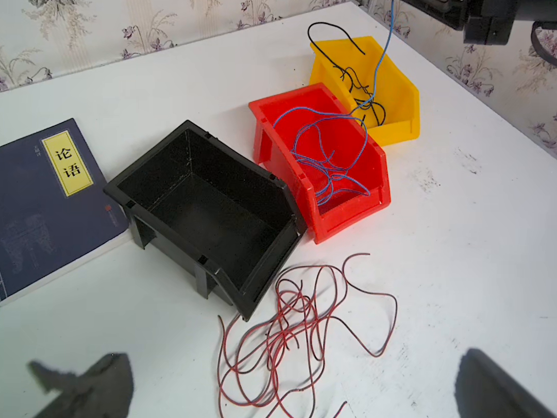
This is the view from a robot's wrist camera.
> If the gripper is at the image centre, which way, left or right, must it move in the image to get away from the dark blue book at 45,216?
right
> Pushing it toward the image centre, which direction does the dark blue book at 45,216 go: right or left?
right
